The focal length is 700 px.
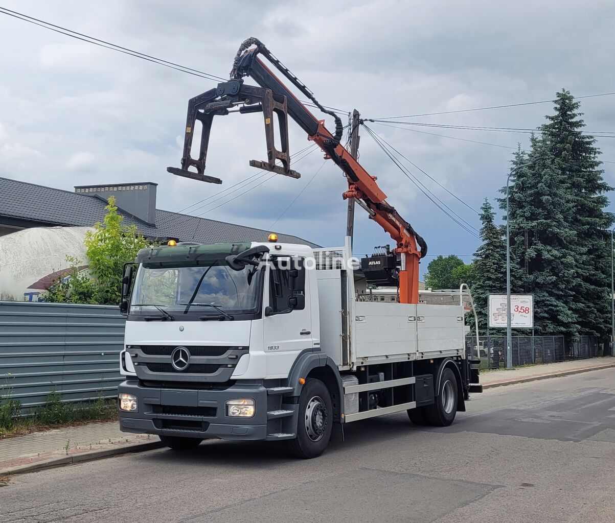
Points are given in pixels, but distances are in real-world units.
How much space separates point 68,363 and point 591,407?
444 inches

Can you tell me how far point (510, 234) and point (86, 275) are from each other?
104 feet

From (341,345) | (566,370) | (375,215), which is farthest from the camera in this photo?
(566,370)

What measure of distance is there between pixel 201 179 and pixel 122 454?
4.56m

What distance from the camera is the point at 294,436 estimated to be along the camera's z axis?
27.8 feet

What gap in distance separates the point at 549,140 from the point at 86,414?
123 ft

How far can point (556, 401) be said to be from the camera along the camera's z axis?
56.2ft

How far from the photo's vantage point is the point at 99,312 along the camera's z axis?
40.3 ft

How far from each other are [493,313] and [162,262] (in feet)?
90.7

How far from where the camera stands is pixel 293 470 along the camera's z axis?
8.26 m

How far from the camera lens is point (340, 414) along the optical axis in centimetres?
938

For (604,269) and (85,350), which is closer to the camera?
(85,350)

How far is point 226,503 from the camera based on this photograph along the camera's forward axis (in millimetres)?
6602

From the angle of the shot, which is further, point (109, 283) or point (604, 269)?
point (604, 269)

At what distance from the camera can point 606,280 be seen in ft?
143

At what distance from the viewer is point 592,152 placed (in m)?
43.1

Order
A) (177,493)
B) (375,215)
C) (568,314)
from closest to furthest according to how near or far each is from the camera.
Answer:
1. (177,493)
2. (375,215)
3. (568,314)

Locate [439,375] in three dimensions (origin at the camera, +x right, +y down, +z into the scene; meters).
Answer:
(2.33, 2.00, 12.34)

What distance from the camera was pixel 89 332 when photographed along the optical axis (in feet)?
39.3

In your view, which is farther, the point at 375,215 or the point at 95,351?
the point at 375,215

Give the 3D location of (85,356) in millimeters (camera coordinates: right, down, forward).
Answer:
(-3748, 1610, 11859)

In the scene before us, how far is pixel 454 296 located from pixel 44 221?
51.7 feet

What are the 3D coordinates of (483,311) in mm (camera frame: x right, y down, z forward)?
(10027, 2871, 40031)
